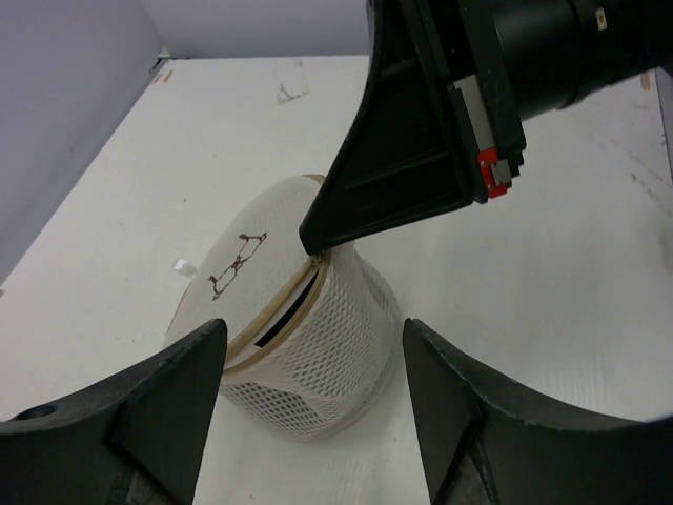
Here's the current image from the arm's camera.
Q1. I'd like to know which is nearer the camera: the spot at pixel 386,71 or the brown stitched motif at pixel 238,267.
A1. The spot at pixel 386,71

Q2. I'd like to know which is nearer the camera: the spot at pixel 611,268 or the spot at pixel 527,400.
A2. The spot at pixel 527,400

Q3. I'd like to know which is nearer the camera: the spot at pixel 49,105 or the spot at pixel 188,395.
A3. The spot at pixel 188,395

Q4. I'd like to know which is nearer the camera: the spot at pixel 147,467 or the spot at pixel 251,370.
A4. The spot at pixel 147,467

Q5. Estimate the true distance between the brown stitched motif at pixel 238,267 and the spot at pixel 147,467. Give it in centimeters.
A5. 19.0 centimeters

